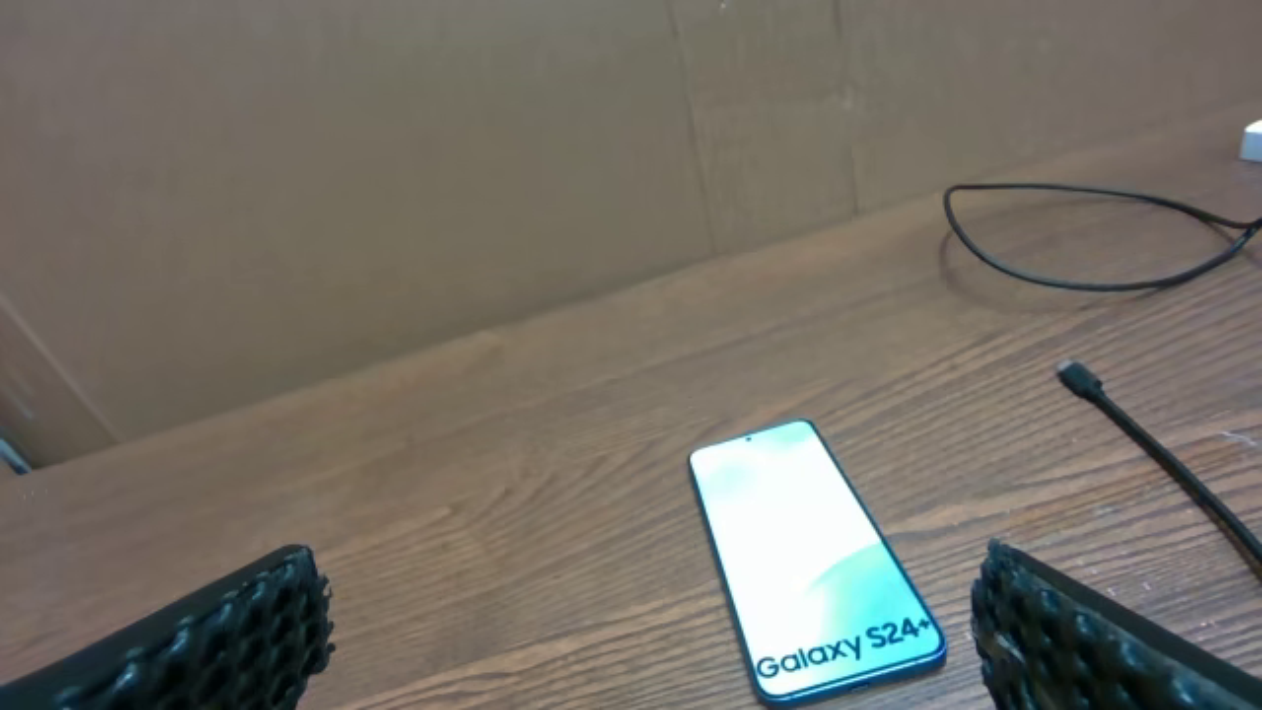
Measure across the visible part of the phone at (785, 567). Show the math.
Real size: about 7.4 cm
Edges: (726, 585), (885, 538)
Size in pixels = sqrt((885 - 726)^2 + (585 - 538)^2) = 166 px
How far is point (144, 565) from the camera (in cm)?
43.2
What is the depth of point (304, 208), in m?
0.568
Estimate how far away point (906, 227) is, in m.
0.583
